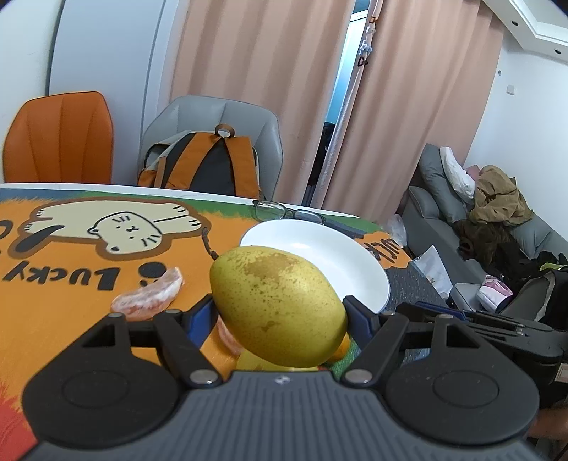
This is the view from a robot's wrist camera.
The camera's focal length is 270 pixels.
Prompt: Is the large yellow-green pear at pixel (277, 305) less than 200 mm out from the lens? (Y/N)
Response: Y.

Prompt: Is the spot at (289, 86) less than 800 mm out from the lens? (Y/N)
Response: N.

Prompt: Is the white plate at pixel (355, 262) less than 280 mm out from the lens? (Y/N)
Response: N.

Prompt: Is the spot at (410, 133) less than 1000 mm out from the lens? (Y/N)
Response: N.

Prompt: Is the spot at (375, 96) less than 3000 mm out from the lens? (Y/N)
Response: Y.

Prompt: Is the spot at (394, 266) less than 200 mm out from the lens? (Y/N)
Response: N.

